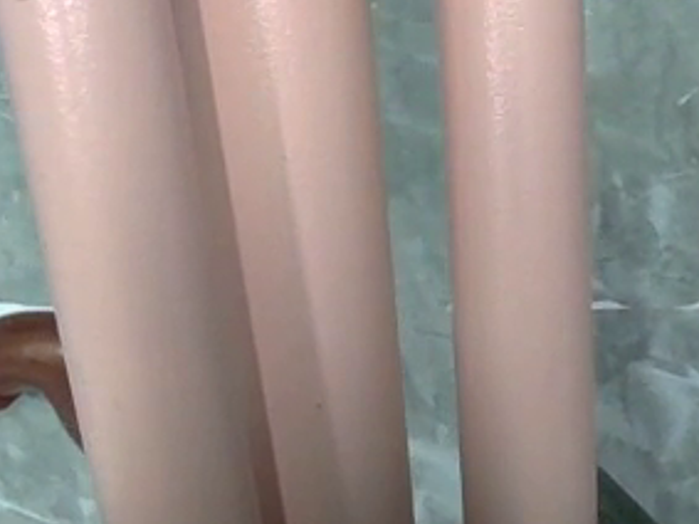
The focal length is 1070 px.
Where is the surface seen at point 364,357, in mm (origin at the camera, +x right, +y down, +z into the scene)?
(2, 9, 98)

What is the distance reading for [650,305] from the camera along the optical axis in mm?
245

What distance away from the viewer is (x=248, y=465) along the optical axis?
0.300 feet

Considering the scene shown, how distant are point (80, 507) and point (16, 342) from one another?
0.05 m

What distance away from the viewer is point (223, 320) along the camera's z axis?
0.293 ft

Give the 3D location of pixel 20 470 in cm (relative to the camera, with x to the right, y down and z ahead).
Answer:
(-8.3, 5.4, 27.8)

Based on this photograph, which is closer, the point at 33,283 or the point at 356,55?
the point at 356,55

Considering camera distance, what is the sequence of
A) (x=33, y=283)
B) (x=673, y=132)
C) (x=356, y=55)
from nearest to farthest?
(x=356, y=55), (x=673, y=132), (x=33, y=283)

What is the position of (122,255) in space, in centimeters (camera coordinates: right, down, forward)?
(-1.7, 0.0, 8.4)

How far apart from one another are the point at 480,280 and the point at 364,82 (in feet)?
0.07

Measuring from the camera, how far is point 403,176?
24.9cm

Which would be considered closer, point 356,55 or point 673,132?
point 356,55

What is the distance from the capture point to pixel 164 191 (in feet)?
0.28

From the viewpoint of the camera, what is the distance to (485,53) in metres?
0.09

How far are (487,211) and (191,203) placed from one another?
0.083 feet

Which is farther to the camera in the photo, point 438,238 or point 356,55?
point 438,238

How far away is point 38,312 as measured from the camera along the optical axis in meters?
0.26

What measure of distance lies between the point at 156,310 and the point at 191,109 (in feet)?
0.06

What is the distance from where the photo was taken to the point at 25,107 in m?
0.08

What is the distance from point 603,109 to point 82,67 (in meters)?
0.18

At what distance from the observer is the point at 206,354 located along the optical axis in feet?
0.28

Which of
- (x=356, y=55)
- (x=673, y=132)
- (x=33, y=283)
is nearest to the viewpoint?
(x=356, y=55)
